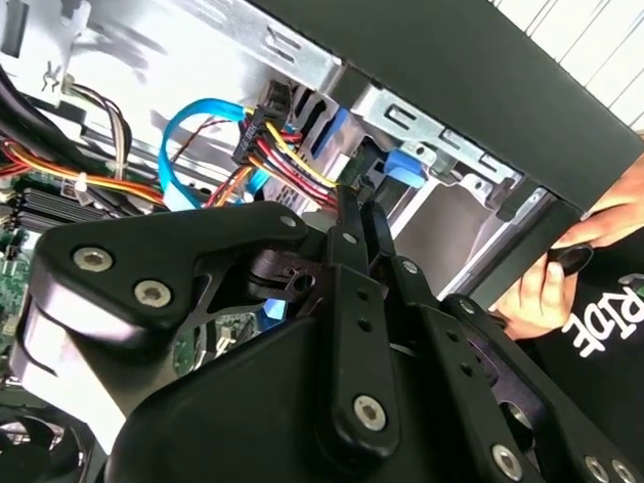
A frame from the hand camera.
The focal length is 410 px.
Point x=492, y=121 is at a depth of 0.144 m.
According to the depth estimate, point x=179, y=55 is 0.266 m from the camera.
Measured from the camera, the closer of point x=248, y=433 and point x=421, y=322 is point x=248, y=433.
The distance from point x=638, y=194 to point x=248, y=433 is 0.442 m.
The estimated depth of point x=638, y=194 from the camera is 0.371 m.
